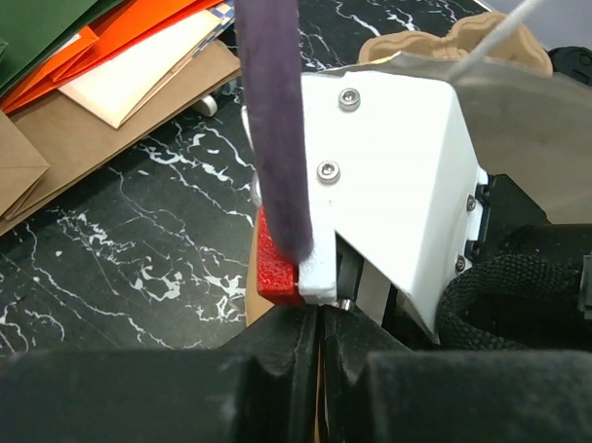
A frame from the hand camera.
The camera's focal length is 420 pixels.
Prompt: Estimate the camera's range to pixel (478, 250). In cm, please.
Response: 12.8 cm

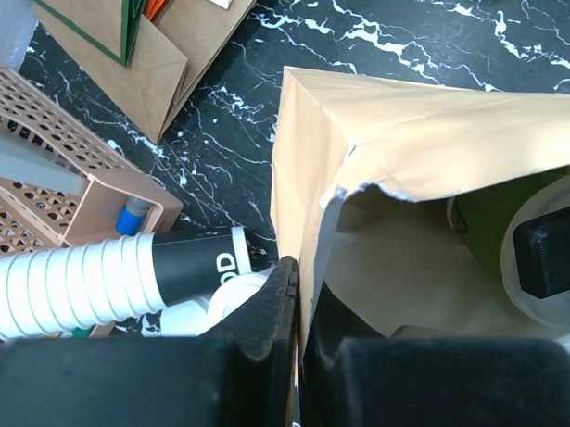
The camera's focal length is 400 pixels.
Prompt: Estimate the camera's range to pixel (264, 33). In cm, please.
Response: 44.4 cm

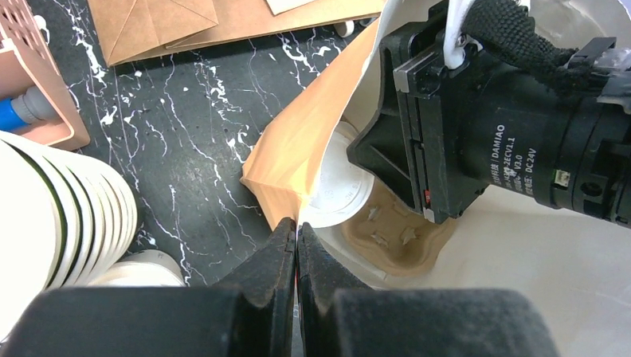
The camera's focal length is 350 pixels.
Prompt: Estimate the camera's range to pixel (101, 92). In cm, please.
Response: 33.8 cm

